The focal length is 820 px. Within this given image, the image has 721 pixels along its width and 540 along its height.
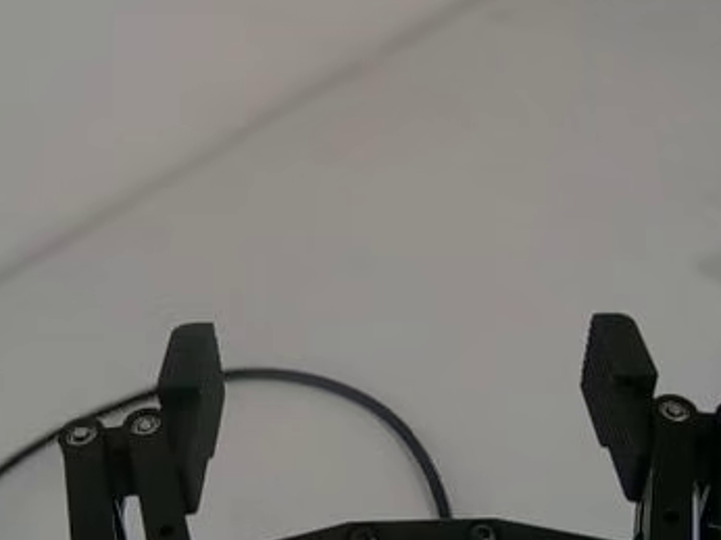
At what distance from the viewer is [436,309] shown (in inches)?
16.29

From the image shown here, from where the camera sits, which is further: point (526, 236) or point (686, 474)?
point (526, 236)

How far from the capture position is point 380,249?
458 millimetres

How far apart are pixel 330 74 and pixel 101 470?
1.647ft

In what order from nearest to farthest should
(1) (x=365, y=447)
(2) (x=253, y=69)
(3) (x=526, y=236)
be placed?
(1) (x=365, y=447), (3) (x=526, y=236), (2) (x=253, y=69)

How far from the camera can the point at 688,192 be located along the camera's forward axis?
45.0 cm

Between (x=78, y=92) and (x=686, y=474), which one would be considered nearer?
(x=686, y=474)

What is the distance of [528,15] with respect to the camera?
0.67 metres

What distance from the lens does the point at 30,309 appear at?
46.8cm

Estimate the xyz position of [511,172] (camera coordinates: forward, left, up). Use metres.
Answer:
(0.498, -0.092, 0.059)

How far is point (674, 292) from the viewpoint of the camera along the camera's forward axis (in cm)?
38.9

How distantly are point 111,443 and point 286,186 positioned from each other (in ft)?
1.26

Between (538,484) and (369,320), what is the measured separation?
0.13m

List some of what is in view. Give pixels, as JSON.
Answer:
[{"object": "cable", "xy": [338, 386]}]

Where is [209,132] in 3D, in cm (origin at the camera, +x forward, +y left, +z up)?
(54.9, 10.0, 9.1)

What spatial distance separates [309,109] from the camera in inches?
23.44

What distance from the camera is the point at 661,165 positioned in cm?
47.5

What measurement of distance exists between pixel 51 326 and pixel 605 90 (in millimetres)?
383
